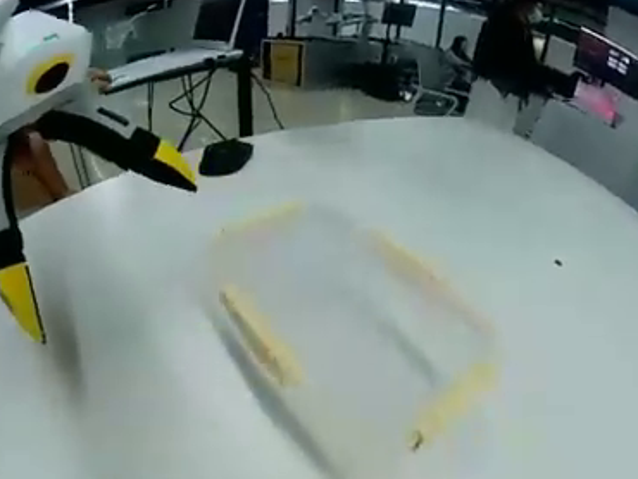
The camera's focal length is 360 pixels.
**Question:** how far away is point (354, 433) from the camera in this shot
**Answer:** 0.198 m

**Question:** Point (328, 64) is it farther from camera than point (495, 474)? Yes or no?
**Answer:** Yes

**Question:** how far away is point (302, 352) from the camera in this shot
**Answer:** 0.249 m

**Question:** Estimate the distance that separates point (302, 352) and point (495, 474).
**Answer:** 0.160 m

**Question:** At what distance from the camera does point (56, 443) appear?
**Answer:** 0.168 m

